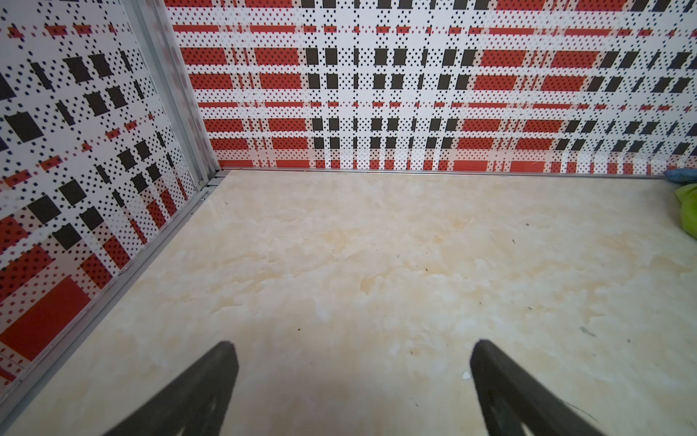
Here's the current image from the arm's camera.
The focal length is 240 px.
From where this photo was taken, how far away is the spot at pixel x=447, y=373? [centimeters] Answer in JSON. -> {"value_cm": 19.4}
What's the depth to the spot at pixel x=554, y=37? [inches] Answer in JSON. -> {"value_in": 14.7}
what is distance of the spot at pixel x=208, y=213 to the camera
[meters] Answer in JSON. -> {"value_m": 0.355}
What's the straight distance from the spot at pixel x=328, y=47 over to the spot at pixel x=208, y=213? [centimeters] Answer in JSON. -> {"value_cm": 30.0}
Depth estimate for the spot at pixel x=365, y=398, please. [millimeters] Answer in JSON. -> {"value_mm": 181}
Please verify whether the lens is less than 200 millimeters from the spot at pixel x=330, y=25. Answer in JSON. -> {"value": false}
